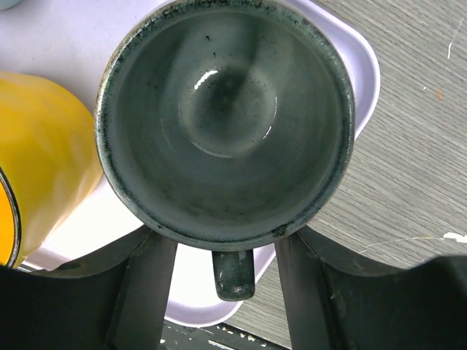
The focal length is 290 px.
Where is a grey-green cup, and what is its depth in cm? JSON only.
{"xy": [224, 109], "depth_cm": 13.4}
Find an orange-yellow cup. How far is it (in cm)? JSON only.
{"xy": [51, 169], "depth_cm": 11.5}
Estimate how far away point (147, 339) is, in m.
0.094
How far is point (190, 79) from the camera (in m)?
0.123
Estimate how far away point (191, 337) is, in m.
0.234
